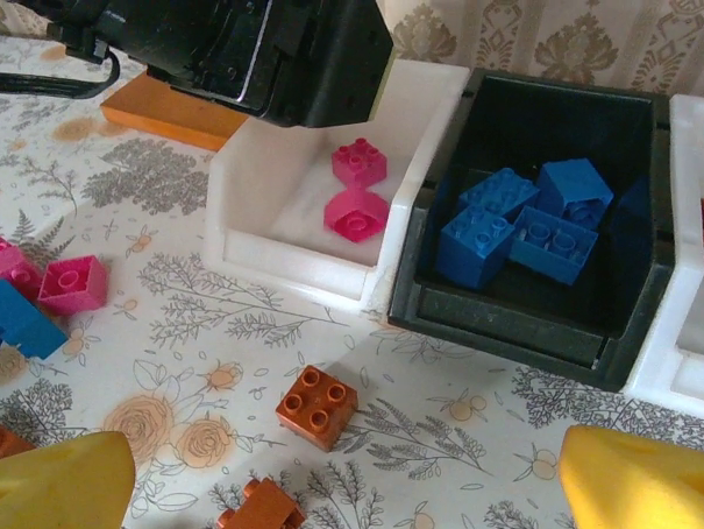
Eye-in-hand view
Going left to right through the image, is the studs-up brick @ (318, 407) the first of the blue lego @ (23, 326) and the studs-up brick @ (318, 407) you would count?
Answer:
no
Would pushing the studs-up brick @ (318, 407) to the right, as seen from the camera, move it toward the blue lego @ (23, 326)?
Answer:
no
